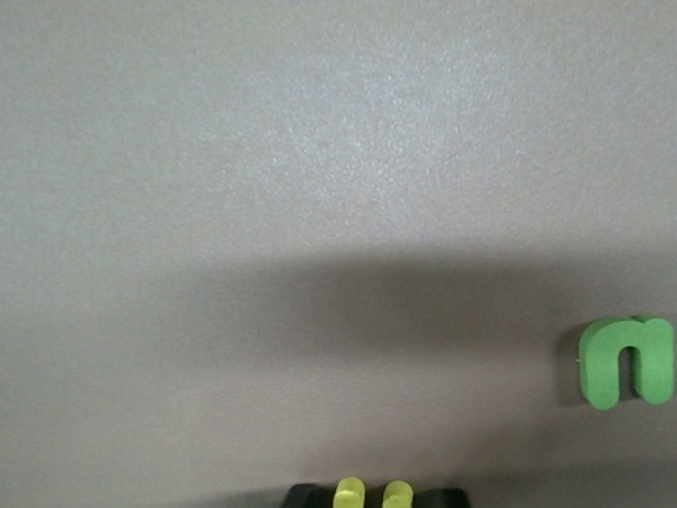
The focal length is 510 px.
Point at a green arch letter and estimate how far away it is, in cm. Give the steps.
Location: (646, 334)
Edges: (579, 365), (674, 357)
Apparent span = √((674 − 579)² + (365 − 357)²) = 95 px
True span ≈ 2.5 cm
Distance from the camera = focal length × true span ÷ apparent span = 510 × 2.5 ÷ 95 = 13.4 cm
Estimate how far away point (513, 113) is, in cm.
13.2
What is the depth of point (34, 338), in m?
0.148
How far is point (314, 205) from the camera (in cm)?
13.8
